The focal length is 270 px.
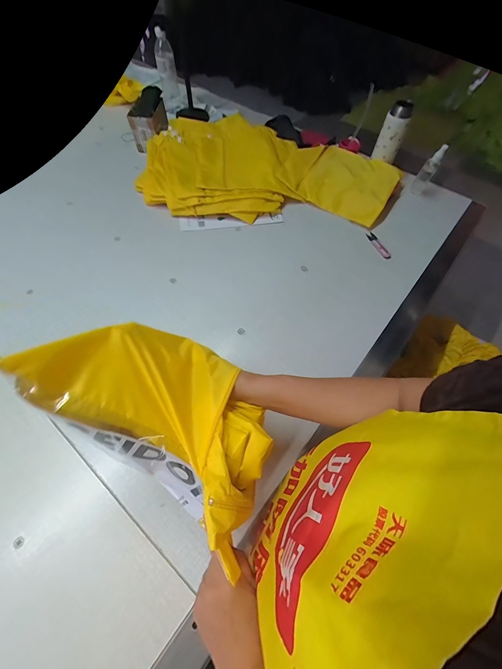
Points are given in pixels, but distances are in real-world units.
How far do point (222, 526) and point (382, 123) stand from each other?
100.3 cm

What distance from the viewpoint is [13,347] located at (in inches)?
21.67

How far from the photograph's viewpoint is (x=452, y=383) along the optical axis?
0.850ft

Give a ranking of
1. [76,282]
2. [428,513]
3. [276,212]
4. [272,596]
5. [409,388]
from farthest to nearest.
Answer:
[276,212], [76,282], [409,388], [272,596], [428,513]

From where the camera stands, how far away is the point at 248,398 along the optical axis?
14.21 inches

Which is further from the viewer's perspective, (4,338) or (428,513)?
(4,338)

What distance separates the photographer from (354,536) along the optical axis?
193mm

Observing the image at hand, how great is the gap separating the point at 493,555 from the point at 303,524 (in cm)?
14.2

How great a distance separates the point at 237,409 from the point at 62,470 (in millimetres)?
329

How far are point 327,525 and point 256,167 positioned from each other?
87.2 centimetres

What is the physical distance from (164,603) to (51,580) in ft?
0.550

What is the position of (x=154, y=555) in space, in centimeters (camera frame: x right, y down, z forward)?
(-14.2, 32.7, 39.4)

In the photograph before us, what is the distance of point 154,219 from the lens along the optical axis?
0.740 metres

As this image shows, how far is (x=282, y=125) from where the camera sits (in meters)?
1.010

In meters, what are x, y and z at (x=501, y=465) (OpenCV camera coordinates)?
(0.149, 0.078, 0.159)

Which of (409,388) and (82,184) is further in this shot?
(82,184)

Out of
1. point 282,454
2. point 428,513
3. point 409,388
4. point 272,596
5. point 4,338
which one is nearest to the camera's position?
point 428,513

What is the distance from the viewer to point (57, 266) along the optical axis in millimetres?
672

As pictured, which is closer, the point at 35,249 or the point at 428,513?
the point at 428,513

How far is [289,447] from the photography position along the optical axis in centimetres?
47.3

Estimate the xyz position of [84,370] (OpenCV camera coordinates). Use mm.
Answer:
(-181, 39, 289)

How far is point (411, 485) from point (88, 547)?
46.6cm

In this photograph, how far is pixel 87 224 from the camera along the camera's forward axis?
2.495 feet
